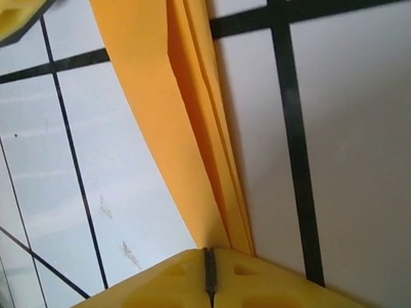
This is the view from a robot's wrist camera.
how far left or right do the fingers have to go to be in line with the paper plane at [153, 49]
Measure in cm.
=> 1.3 cm to the left to line up with the paper plane at [153, 49].
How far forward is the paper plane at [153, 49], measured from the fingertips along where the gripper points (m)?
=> About 0.019 m, forward only.
